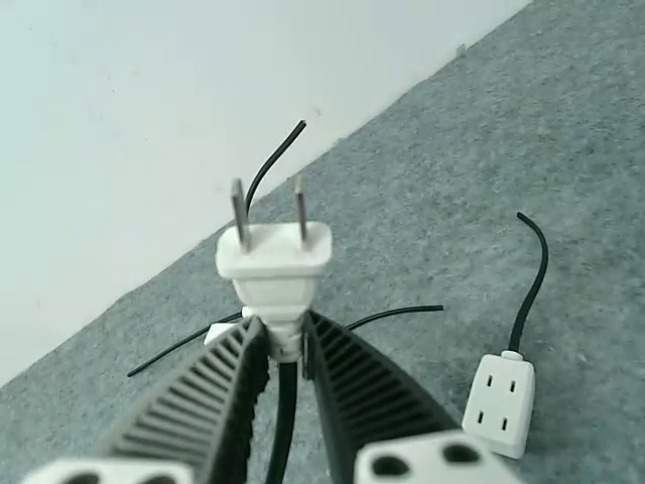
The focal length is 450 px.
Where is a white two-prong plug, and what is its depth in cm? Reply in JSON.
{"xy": [274, 262], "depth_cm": 9.4}
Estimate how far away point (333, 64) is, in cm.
49.9
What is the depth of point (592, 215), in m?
0.32
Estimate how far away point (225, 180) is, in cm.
50.3
